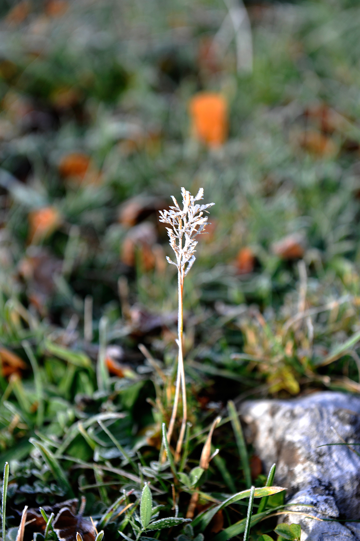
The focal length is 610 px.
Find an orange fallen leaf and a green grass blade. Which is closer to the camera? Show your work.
Orange fallen leaf: at (209, 118), depth ≈ 43.3 cm
Green grass blade: at (230, 500), depth ≈ 20.8 cm
Depths: 20.8 < 43.3
Answer: green grass blade
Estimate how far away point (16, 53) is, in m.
0.481
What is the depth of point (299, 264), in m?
0.317
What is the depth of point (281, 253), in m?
0.326
